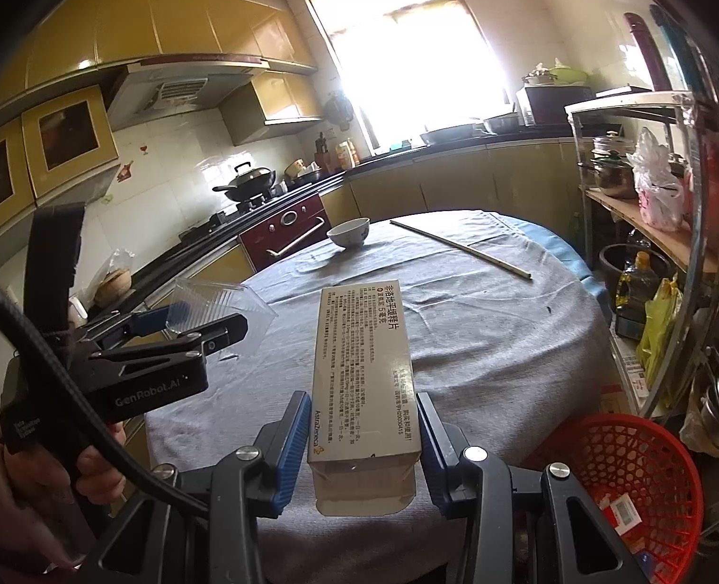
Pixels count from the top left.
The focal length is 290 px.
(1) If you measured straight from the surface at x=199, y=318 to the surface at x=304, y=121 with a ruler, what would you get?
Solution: Approximately 2137 millimeters.
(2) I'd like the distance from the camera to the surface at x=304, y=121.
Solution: Close to 1880 millimeters.
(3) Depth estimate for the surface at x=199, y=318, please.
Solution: The camera is 202 millimeters from the surface at x=199, y=318.
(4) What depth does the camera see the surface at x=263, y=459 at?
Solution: The surface at x=263, y=459 sits about 75 millimeters away.
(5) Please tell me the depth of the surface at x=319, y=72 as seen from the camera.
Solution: Roughly 1865 millimeters.
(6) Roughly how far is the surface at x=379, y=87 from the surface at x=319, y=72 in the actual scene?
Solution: roughly 507 millimeters
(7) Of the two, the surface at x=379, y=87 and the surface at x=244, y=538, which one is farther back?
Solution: The more distant is the surface at x=379, y=87.
